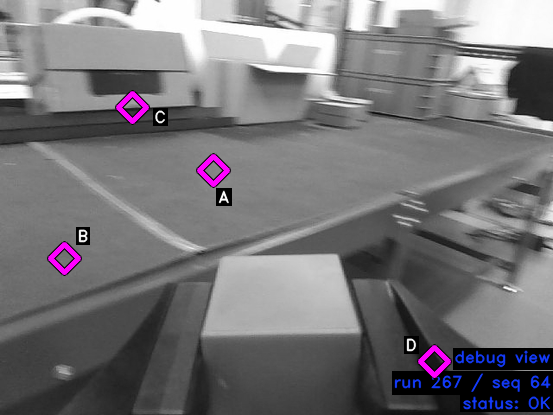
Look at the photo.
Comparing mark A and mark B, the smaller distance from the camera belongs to mark B.
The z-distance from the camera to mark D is 7.9 cm.
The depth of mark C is 108.8 cm.
